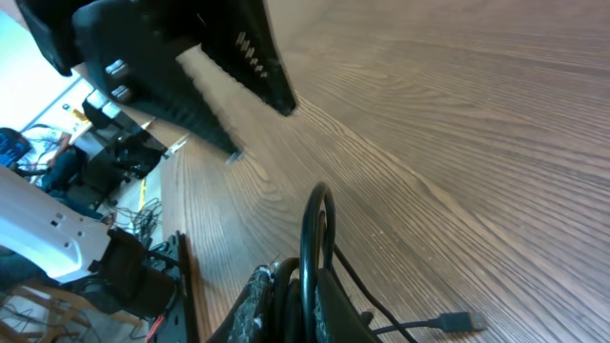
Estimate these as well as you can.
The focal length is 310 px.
the spot at (517,119) z distance from camera: 36 centimetres
farther from camera (the spot at (575,191) vs the spot at (132,64)): The spot at (575,191)
the spot at (150,70) observed depth: 12 centimetres
point-to-point distance the spot at (409,151)–the spot at (575,191): 18 centimetres
the spot at (255,118) depth: 75 centimetres
measured distance the spot at (132,64) to the spot at (589,173): 37 centimetres
